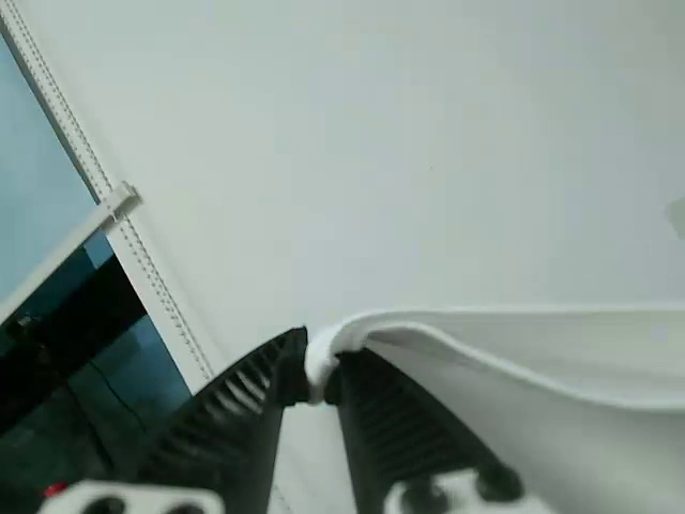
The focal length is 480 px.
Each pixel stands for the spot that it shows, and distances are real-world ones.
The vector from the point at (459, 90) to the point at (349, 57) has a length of 5.8 inches.
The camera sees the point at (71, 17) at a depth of 31.0 inches.
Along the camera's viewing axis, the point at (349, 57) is 23.5 inches out.
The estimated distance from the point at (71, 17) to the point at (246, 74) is 14.5 inches.
